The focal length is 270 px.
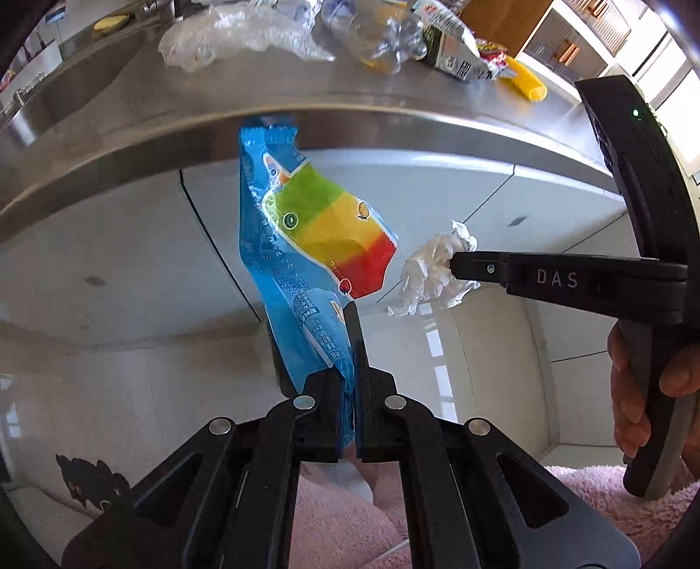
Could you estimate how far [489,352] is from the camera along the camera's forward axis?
3.299ft

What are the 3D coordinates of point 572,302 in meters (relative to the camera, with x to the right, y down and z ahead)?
(0.081, 0.007, 0.074)

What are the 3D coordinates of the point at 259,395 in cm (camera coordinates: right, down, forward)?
(-29.1, 36.2, 77.5)

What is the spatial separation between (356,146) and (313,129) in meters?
0.037

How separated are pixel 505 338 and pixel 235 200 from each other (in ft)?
3.915

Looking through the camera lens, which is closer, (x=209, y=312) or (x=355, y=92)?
(x=355, y=92)

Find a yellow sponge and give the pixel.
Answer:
[107,22]

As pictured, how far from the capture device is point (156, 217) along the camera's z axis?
208 millimetres

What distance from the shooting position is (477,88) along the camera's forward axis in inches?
7.83

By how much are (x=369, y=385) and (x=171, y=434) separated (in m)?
0.969

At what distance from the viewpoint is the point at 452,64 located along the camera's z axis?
0.194 metres

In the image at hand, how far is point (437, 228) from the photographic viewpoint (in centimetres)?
40.4

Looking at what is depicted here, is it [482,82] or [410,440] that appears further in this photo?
[482,82]

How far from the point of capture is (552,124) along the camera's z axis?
9.13 inches

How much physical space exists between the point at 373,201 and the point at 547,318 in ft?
3.808

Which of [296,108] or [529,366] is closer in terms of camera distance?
[296,108]

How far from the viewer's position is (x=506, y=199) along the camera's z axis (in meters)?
0.344

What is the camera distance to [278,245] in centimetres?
13.2
